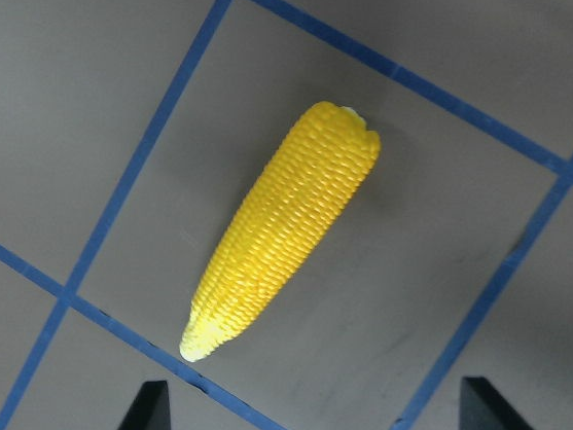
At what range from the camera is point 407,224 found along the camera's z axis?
0.986 feet

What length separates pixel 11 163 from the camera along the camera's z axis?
32.4cm

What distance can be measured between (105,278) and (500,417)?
26.9cm

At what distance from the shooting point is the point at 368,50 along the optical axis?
295mm

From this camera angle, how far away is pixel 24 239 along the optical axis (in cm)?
32.7

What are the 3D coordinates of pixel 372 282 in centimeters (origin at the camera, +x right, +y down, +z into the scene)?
(5.5, 4.3, 30.5)

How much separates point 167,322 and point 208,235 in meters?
0.067

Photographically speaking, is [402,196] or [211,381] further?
[211,381]

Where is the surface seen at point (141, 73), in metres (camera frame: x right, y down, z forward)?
(-0.095, -0.093, 0.310)

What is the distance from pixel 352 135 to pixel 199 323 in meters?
0.142

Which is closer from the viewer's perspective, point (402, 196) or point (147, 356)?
point (402, 196)

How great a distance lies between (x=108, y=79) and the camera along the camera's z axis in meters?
0.313

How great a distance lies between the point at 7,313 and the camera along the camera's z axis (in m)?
0.332

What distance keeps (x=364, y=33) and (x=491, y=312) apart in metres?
0.190

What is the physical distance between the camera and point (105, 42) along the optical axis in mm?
311

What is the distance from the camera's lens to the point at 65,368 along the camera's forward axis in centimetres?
33.0

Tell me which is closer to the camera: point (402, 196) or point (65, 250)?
point (402, 196)

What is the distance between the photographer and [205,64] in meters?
0.306

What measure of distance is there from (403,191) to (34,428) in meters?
0.307

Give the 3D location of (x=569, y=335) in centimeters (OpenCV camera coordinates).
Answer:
(17.4, 7.4, 29.5)

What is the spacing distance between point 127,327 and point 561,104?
0.310m
